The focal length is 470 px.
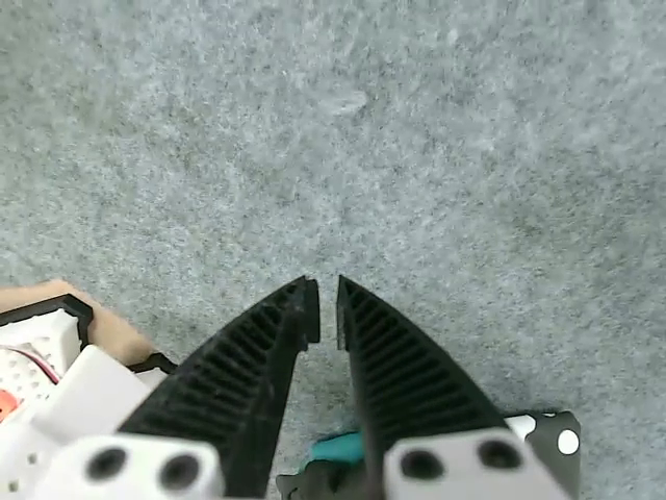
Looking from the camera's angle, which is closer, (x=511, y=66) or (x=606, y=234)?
(x=511, y=66)

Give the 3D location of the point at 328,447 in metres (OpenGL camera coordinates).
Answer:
(0.000, -0.111, -0.259)

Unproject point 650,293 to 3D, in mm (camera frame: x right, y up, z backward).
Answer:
(140, -22, -205)

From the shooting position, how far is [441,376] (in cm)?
9.5

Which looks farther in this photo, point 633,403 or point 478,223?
point 633,403

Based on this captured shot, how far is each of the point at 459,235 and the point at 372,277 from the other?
4.2 centimetres

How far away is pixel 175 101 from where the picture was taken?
18.1 cm

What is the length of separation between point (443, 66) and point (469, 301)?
0.104 metres

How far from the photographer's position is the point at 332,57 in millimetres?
168

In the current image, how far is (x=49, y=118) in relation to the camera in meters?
0.188

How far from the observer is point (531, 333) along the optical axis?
0.221m

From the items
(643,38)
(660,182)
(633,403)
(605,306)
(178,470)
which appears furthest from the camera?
(633,403)

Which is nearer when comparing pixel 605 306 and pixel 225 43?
pixel 225 43

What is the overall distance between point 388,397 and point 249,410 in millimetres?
27

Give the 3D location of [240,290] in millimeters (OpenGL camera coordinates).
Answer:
(-41, -22, -221)

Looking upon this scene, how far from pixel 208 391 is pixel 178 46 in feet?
0.428

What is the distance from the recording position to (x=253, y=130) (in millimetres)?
184

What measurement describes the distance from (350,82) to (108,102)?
0.307ft

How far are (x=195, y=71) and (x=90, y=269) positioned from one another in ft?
0.359

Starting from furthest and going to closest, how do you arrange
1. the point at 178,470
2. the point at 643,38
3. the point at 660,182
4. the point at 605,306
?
the point at 605,306
the point at 660,182
the point at 643,38
the point at 178,470

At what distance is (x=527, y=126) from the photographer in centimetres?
17.4

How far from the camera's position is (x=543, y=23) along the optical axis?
0.519 ft

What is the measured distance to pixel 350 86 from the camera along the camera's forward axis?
172 millimetres
